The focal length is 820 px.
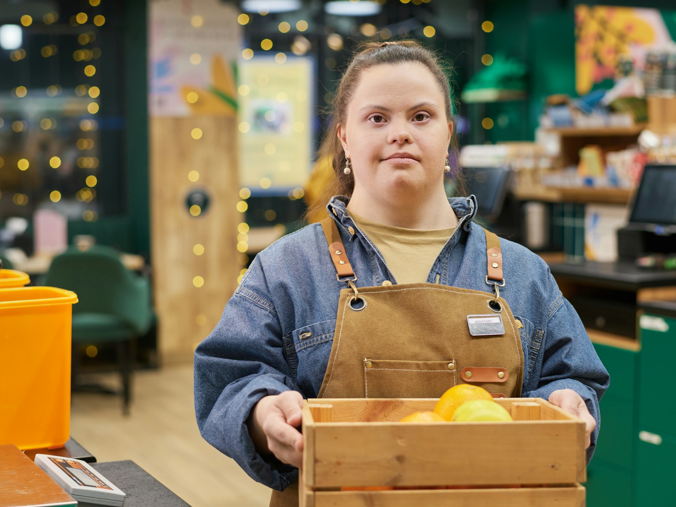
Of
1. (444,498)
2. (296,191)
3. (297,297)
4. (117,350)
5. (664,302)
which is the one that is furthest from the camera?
(296,191)

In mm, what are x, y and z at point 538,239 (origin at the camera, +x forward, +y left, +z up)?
(5234, -1287, 88)

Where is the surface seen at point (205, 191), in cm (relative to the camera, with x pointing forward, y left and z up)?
(629, 102, 48)

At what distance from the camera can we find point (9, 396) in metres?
1.50

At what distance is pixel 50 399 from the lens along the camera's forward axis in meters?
1.54

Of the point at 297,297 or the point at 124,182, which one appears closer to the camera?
the point at 297,297

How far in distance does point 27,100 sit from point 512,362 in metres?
5.60

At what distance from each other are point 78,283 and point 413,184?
4014 millimetres

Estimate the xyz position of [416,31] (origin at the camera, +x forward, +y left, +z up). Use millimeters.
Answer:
(7301, -705, 1988)

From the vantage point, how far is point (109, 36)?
6333 mm

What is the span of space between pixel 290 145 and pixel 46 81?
2.02 metres

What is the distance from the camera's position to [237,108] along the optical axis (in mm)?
6359

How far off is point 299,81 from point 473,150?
1809 mm

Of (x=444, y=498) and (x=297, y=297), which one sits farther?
(x=297, y=297)

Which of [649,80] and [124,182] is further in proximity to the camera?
[124,182]

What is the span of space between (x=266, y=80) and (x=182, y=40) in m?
0.92

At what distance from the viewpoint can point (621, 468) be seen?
134 inches

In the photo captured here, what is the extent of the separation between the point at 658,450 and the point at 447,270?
2.24 metres

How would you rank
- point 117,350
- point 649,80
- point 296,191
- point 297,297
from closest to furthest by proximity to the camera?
point 297,297 → point 649,80 → point 117,350 → point 296,191

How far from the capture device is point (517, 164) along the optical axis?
5.37 m

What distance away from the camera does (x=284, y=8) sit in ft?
21.5

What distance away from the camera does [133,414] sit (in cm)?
517

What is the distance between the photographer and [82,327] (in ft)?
16.6
